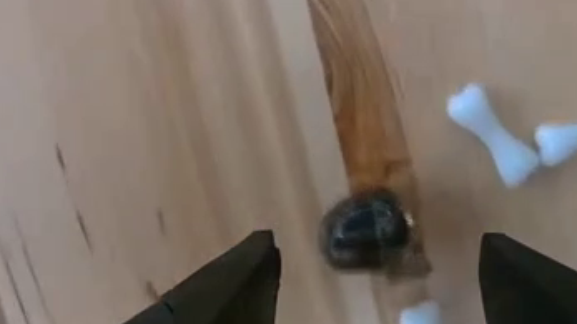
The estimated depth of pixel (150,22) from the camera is 12 centimeters.
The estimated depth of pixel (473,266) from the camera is 13 centimeters.
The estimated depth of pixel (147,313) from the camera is 7 centimeters.
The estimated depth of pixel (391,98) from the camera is 12 centimeters.
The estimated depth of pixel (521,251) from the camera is 9 centimeters.
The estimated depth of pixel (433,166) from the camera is 12 centimeters.
